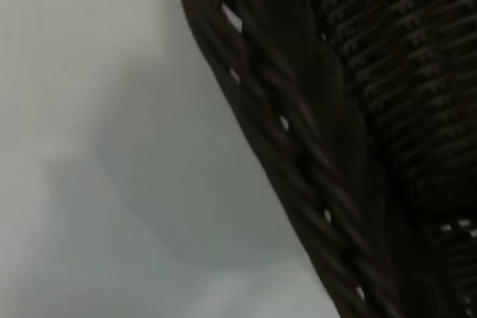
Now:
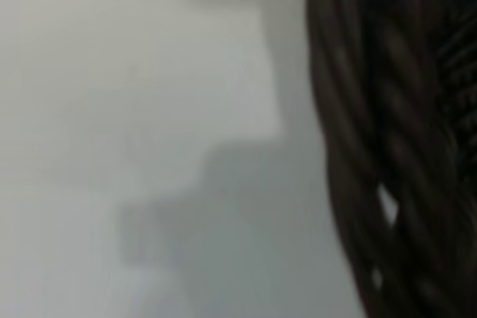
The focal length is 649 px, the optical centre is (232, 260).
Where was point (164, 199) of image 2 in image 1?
[77, 104]
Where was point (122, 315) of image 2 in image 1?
[58, 216]
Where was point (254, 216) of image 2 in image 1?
[159, 108]
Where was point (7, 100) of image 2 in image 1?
out of view
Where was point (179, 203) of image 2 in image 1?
[91, 106]
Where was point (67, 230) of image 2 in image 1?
out of view
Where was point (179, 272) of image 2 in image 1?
[102, 170]
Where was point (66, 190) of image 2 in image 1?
out of view
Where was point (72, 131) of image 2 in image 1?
out of view
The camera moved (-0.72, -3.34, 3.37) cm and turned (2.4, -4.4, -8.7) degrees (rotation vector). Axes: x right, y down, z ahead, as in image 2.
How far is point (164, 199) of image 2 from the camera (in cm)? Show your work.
Match in image 1: (77, 104)
Lens distortion: small
With the camera's turn undone = (77, 104) rotated by (-2.4, 4.4, 8.7) degrees = (152, 117)
Parallax in y = 117 - 199 = -82 px
Pixels from centre = 117 - 260 = -143 px
Depth = (focal length · move down - pixels from centre · move ahead) / parallax = (649 · (-3.34) - (-143) · 3.37) / (-82) = (-2167.66 - (-481.91)) / (-82) = -1685.75 / (-82) = 20.6 cm
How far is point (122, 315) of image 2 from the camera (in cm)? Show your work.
Match in image 1: (58, 216)
Lens distortion: small
With the camera's turn undone = (58, 216) rotated by (-2.4, 4.4, 8.7) degrees = (117, 222)
Parallax in y = 222 - 315 = -93 px
Pixels from centre = 222 - 260 = -38 px
Depth = (focal length · move down - pixels from centre · move ahead) / parallax = (649 · (-3.34) - (-38) · 3.37) / (-93) = (-2167.66 - (-128.06)) / (-93) = -2039.6 / (-93) = 21.9 cm
